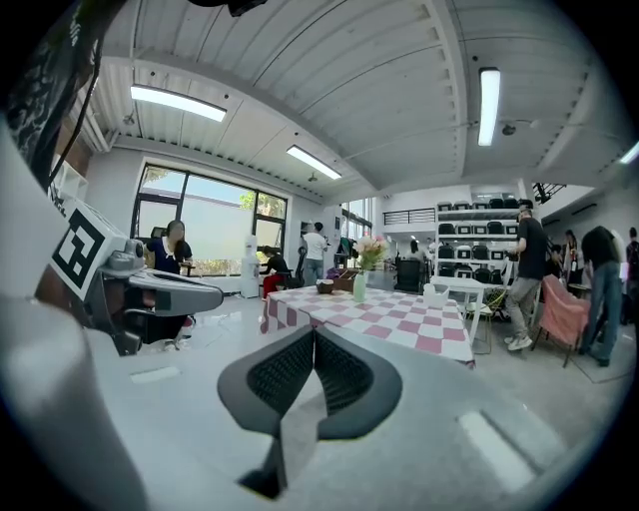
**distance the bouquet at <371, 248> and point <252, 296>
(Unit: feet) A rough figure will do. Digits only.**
10

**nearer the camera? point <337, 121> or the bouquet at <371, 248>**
bouquet at <371, 248>

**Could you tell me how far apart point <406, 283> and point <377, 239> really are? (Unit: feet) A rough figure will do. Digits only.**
9

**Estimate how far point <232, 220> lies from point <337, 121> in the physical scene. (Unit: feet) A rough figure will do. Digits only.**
10

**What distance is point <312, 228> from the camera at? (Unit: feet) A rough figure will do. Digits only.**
13

